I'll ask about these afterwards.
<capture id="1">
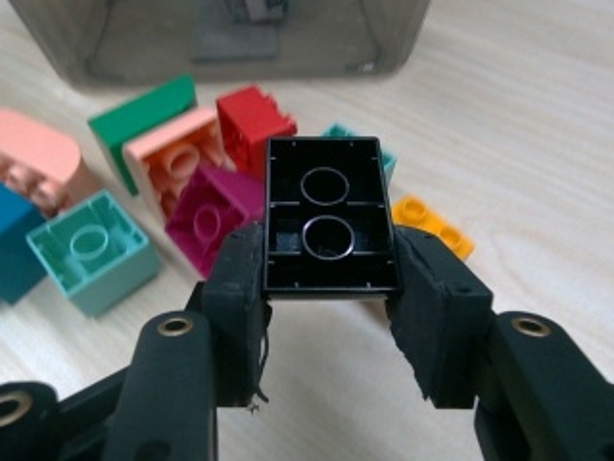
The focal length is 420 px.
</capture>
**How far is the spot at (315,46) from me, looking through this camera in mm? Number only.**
209

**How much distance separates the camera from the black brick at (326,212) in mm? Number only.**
97

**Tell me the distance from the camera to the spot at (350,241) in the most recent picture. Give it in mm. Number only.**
91

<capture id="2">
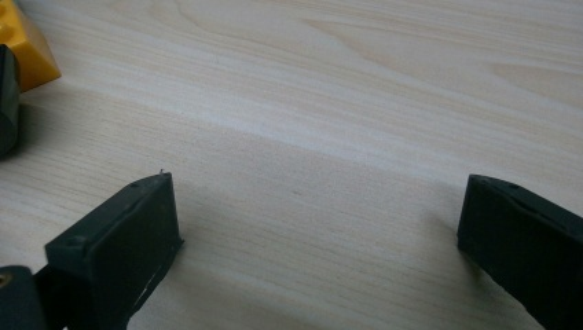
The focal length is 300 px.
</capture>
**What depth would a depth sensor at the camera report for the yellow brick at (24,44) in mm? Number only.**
112

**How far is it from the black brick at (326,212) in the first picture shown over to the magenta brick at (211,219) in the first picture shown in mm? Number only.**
71

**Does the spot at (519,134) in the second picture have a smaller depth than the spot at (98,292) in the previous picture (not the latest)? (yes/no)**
yes

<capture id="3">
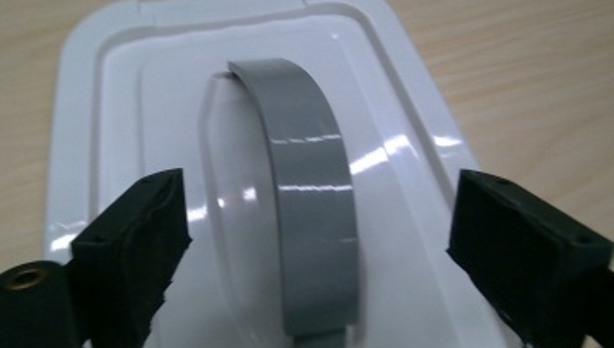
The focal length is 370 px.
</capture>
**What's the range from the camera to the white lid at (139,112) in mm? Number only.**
168

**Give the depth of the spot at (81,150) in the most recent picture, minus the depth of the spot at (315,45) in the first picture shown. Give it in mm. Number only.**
-56

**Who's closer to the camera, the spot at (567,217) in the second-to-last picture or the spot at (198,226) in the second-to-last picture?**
spot at (567,217) in the second-to-last picture

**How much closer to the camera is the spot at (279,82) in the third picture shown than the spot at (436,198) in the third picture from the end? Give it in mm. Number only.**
58

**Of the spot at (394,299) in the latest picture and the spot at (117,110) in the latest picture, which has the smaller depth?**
spot at (394,299) in the latest picture

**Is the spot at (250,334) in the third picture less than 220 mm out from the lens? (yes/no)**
yes

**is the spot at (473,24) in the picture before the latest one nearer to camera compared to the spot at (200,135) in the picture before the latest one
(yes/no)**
no

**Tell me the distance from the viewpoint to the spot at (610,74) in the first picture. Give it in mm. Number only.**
246

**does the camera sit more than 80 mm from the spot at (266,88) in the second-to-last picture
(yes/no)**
yes

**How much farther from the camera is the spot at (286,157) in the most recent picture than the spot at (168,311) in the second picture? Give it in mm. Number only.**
25

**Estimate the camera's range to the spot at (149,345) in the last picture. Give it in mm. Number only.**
127

